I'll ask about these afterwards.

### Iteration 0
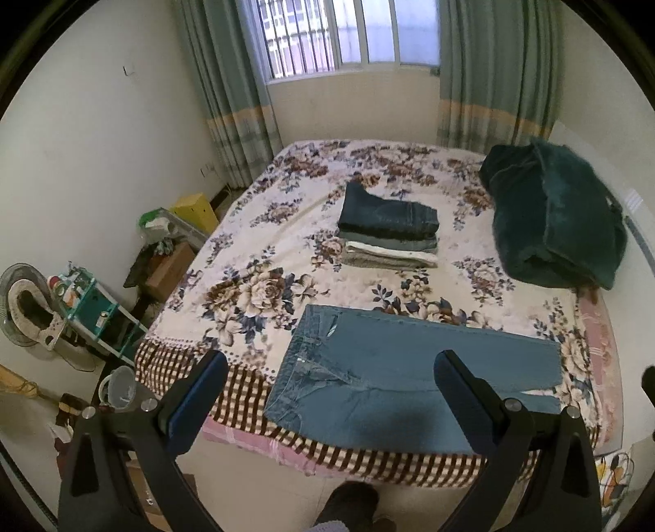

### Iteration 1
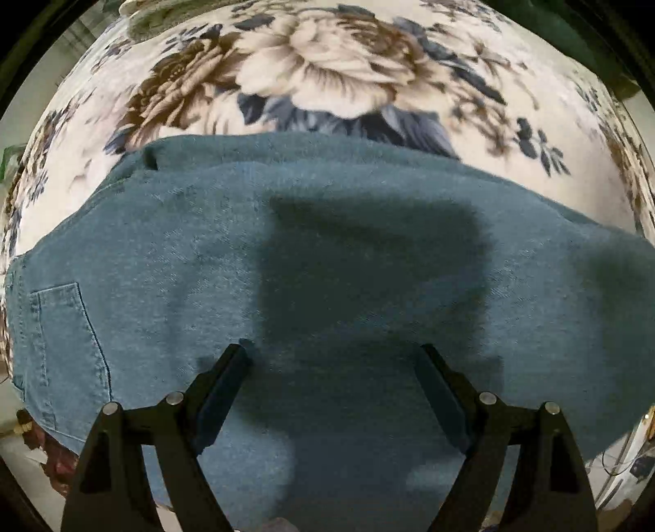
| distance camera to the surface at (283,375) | 0.1 m |
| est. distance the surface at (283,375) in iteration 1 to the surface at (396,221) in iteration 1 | 0.1 m |
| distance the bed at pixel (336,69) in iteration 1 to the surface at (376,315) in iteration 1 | 0.2 m |
